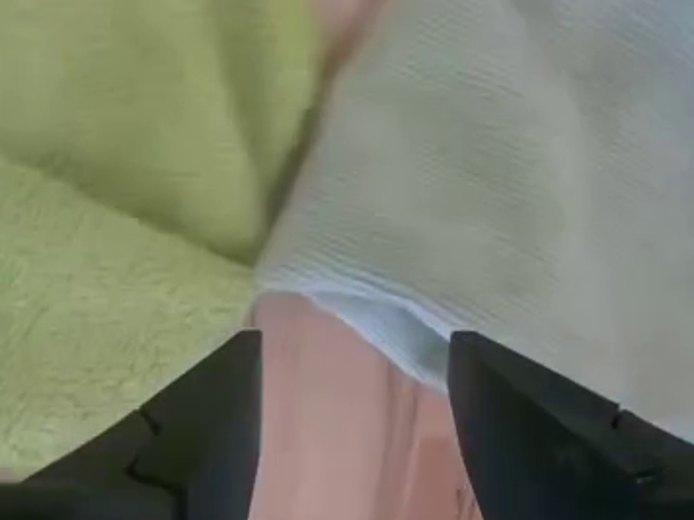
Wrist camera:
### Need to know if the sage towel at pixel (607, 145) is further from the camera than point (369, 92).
yes

